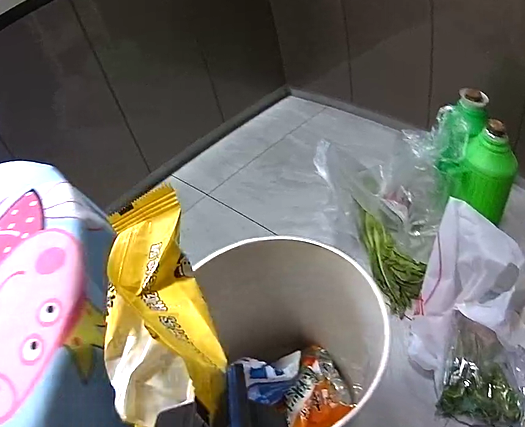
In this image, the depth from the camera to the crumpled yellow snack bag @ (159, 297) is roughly 14.3 cm.
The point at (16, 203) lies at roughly 32.0 cm from the camera.
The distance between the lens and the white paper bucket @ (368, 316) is 32.0 cm.
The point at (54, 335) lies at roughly 20.1 cm from the camera.
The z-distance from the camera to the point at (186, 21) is 107.5 cm.
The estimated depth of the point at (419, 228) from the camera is 78.5 cm.
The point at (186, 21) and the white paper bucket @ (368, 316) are 108.6 cm apart.
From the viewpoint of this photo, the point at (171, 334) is 11.8 cm away.
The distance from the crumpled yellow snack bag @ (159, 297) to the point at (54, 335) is 11.4 cm.
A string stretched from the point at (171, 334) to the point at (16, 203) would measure 30.0 cm.
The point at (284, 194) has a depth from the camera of 112.2 cm.
